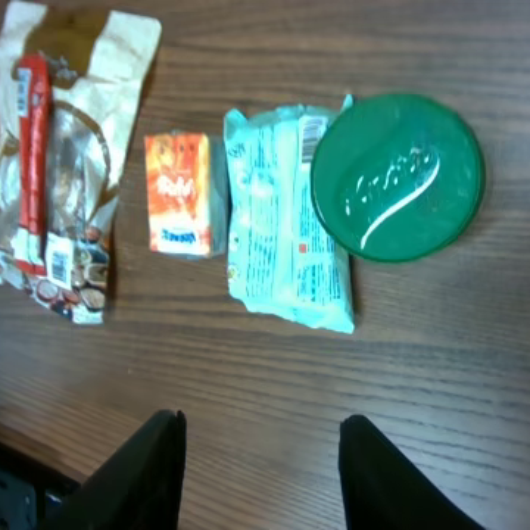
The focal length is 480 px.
Given the location of the snack bag seen at (287, 262), what camera-frame translation (left/right, up/down, forward/back) would bring the barcode seen at (22, 71) to it?
19cm right; 14cm down; 7cm back
To get the orange snack packet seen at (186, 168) over to the snack bag seen at (287, 262), would it have to go right or left in the image?
Right
